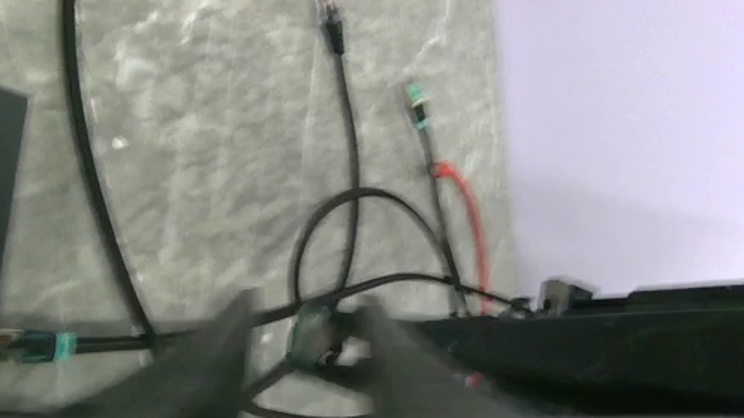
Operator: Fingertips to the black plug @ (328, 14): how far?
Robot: Approx. 30.6 cm.
